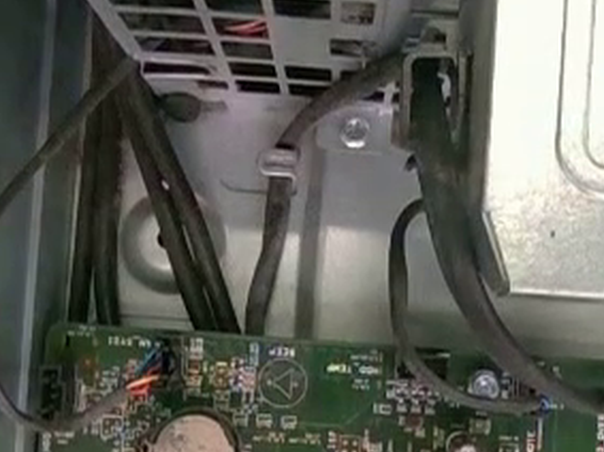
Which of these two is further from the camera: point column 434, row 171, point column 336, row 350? Point column 336, row 350 is farther.
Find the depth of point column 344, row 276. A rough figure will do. About 0.23 m.
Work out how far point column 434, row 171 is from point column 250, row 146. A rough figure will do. Close to 0.10 m.
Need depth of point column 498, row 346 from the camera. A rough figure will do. I'd say 0.16 m.
